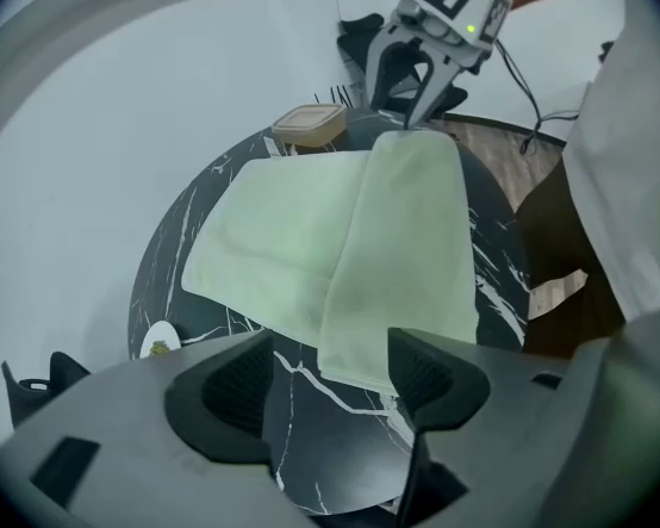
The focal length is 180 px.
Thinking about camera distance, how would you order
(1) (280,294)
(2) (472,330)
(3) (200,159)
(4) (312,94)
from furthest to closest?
(4) (312,94), (3) (200,159), (1) (280,294), (2) (472,330)

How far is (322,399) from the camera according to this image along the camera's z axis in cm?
15.2

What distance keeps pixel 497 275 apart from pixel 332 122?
35.8 centimetres

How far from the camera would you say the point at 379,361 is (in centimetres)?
14.8

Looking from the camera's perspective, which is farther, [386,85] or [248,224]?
[248,224]

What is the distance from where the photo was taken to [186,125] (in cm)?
43.2

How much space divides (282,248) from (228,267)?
94mm

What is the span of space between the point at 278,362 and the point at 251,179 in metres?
0.336

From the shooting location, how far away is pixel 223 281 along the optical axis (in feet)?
0.782

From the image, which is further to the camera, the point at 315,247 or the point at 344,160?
the point at 344,160

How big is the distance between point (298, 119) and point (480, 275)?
41.7 cm

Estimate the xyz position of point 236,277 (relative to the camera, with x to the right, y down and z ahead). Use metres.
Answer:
(-0.129, 0.020, 0.233)

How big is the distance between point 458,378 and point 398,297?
0.122m

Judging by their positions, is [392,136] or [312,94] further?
[312,94]

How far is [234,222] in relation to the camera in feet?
0.944

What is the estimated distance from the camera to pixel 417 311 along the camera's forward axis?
15.3 cm

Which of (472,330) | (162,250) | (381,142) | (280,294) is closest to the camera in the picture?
(472,330)

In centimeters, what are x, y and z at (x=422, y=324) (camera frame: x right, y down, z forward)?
(8.3, 5.6, 15.0)

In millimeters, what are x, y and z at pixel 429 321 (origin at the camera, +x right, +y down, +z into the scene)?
(89, 53, 149)

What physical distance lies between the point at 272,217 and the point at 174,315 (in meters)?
0.240

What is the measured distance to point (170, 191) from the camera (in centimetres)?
49.5

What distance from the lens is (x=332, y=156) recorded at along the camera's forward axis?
283mm

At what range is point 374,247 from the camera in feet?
0.616
